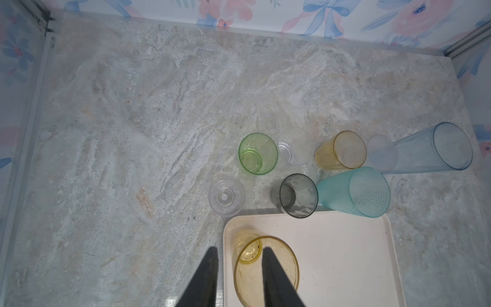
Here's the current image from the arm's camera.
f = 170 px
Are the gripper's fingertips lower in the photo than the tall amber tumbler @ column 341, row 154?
Yes.
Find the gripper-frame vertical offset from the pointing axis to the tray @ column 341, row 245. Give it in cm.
24.1 cm down.
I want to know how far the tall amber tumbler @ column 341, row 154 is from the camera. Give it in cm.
33.7 cm.
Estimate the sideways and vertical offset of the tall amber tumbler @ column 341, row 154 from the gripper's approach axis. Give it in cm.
19.5 cm to the right and 6.1 cm down.
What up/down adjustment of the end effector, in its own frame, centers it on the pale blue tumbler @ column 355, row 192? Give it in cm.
9.0 cm down.
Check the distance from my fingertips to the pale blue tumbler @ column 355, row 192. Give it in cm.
26.5 cm.
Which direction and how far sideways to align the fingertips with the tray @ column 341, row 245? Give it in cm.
21.5 cm to the right.
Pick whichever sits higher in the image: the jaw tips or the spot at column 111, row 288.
The jaw tips.
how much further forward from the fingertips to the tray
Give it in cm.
18.7 cm.
